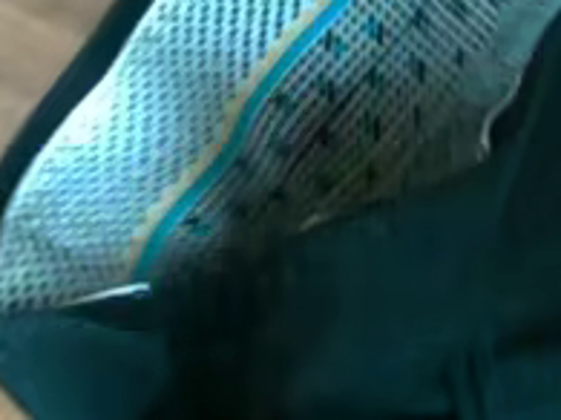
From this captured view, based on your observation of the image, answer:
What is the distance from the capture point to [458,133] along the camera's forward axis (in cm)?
15.8

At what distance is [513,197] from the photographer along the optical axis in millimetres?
168

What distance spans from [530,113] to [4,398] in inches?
4.20

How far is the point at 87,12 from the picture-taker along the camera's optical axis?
0.14m

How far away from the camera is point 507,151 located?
0.16 metres

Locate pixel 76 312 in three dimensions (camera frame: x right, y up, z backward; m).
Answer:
(-0.035, -0.017, -0.158)

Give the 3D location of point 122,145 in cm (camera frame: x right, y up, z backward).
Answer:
(-2.5, 1.0, -14.4)

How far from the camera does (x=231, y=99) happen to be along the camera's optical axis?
0.468 ft

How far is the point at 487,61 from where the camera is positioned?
6.00 inches

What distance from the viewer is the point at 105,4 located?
135mm

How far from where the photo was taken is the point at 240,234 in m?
0.16

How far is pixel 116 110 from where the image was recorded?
14.2cm

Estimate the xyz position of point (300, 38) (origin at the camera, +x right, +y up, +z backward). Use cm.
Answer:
(0.3, 2.6, -14.0)
